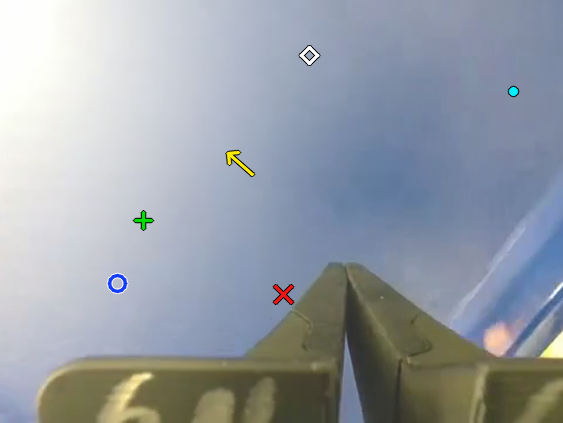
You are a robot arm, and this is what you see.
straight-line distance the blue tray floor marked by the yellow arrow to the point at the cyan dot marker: 10 cm
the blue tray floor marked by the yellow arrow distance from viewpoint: 14 cm
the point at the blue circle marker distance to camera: 16 cm
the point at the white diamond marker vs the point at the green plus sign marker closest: The point at the white diamond marker
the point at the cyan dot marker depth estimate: 12 cm
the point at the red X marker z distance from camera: 15 cm
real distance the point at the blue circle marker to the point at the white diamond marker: 12 cm
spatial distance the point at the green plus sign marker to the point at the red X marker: 6 cm
